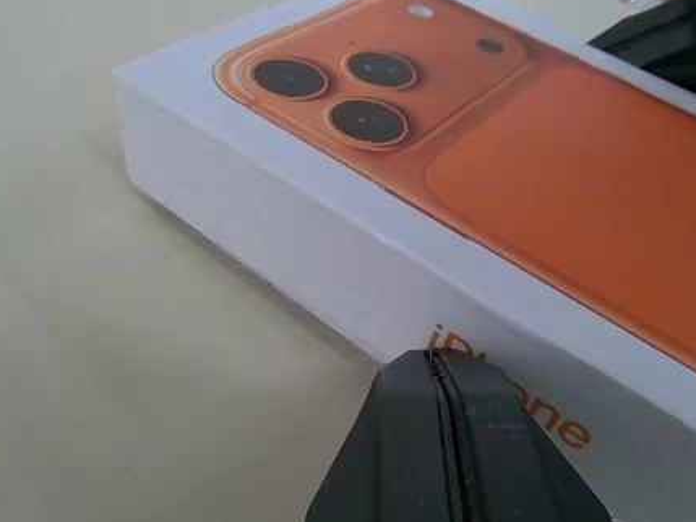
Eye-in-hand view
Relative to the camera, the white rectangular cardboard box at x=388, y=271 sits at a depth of 102 mm.
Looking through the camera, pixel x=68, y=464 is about 94 mm away.
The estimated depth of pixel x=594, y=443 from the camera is 92 mm.
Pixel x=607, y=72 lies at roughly 153 mm from the camera.
